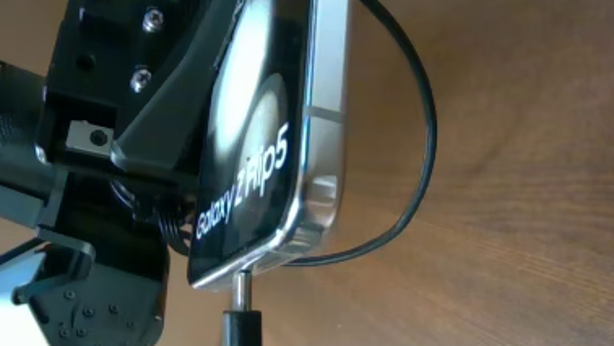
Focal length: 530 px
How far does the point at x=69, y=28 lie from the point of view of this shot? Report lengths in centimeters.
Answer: 18.0 centimetres.
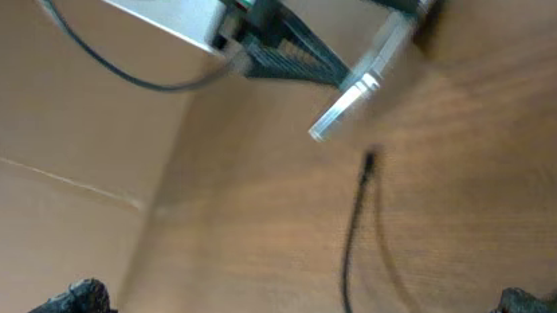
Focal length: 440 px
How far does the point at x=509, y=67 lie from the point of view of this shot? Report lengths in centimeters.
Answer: 23.8 centimetres.
